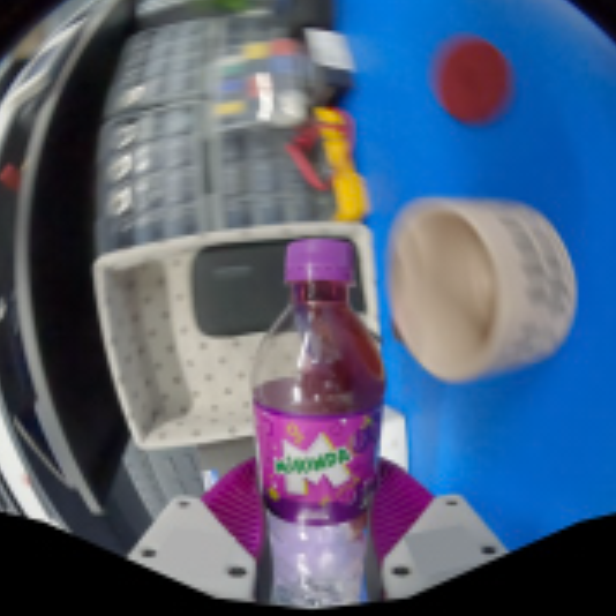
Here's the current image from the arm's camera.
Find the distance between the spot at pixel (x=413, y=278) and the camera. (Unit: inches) Somewhere near 7.4 in.
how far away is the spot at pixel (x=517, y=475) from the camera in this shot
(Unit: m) About 0.176 m from the camera.
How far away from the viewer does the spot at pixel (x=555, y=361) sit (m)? The depth is 0.149 m.
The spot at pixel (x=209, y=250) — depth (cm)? I'd say 33.3 cm.
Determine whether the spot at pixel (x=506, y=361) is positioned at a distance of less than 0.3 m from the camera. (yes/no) yes
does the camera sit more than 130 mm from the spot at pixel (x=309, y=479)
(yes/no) no
